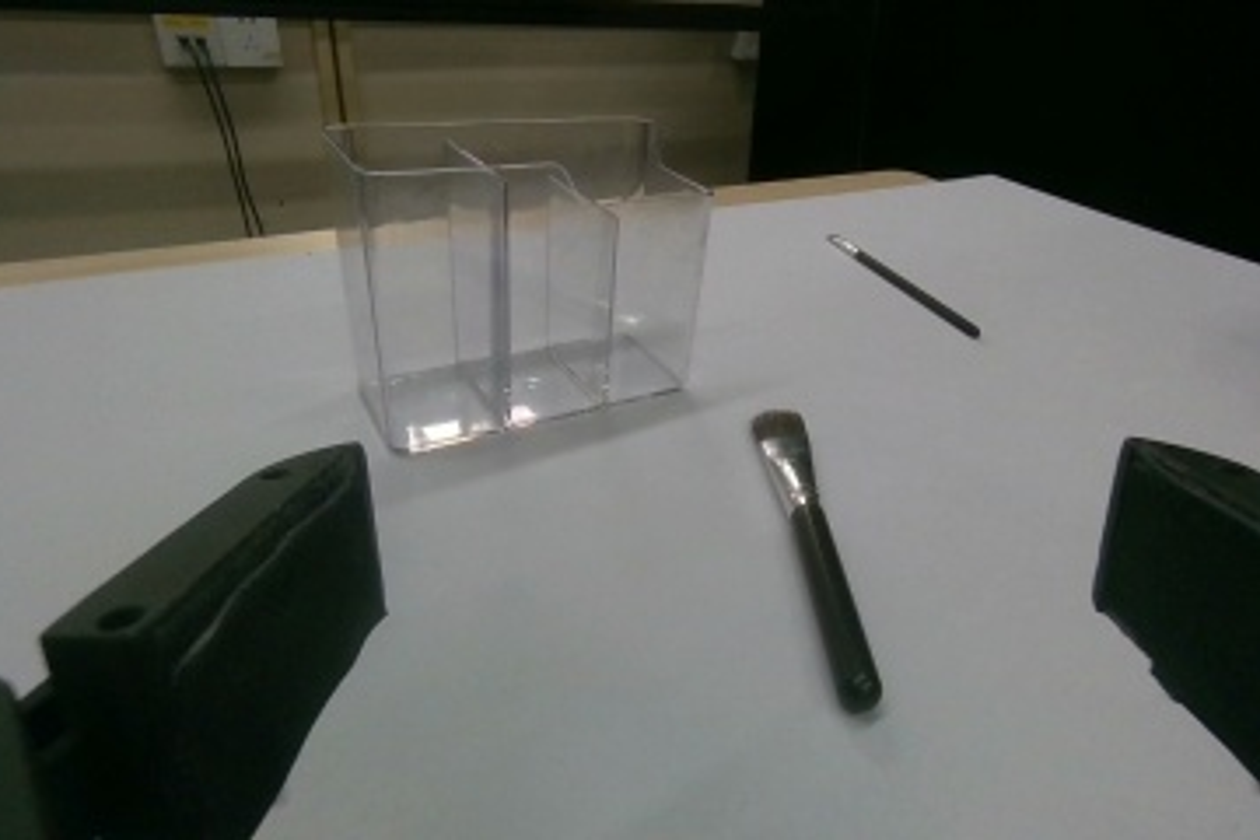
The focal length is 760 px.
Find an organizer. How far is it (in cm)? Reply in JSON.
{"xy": [523, 225], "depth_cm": 24.8}
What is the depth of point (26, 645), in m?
0.19
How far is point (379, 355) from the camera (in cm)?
25.0
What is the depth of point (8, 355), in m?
0.30
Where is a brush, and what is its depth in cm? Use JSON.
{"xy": [782, 439], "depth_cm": 29.5}
